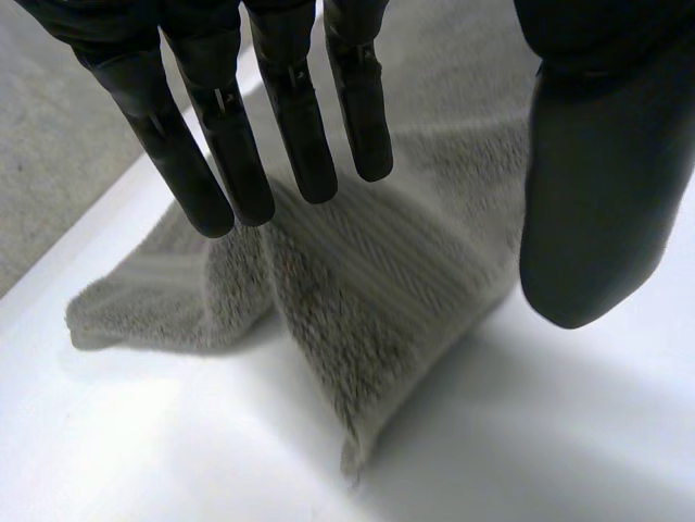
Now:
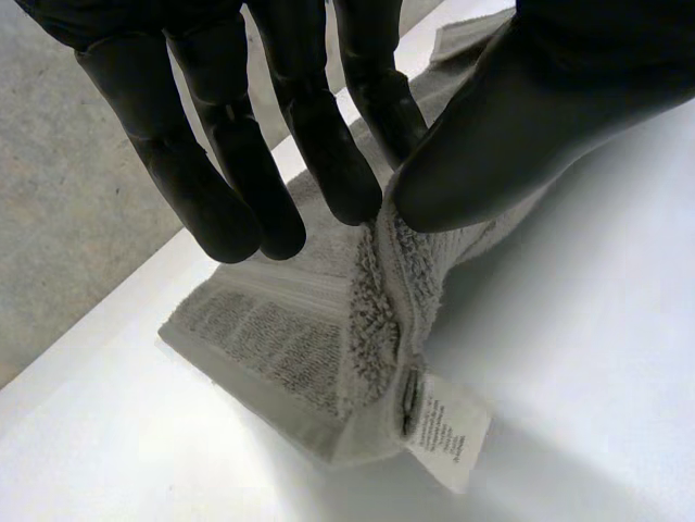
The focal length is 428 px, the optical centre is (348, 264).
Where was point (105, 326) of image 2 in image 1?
[23, 300]
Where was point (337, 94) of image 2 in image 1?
[242, 55]
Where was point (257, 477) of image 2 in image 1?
[133, 395]
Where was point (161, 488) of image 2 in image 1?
[60, 420]
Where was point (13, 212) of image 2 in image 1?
out of view
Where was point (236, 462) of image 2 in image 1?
[118, 387]
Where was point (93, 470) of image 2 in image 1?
[7, 419]
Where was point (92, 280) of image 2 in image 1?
[8, 258]
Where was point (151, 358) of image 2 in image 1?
[60, 319]
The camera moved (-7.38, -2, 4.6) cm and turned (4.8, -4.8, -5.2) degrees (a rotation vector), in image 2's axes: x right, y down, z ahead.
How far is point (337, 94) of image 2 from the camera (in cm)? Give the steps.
In image 1: (242, 55)
Lens distortion: small
Without the rotation = (242, 55) rotated by (-4.8, 4.8, 5.2) degrees = (299, 94)
Shift in x = 299 - 337 = -38 px
Pixels from centre = 299 - 348 = -49 px
Depth = (focal length * move right - pixels from centre * move ahead) / shift = (428 * (-7.38) - (-49) * 4.6) / (-38) = (-3158.64 - (-225.4)) / (-38) = -2933.24 / (-38) = 77.2 cm
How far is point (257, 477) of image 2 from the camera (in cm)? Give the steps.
In image 1: (133, 395)
Lens distortion: small
Without the rotation = (133, 395) rotated by (-4.8, 4.8, 5.2) degrees = (159, 411)
Shift in x = 159 - 257 = -98 px
Pixels from centre = 159 - 348 = -189 px
Depth = (focal length * move right - pixels from centre * move ahead) / shift = (428 * (-7.38) - (-189) * 4.6) / (-98) = (-3158.64 - (-869.4)) / (-98) = -2289.24 / (-98) = 23.4 cm
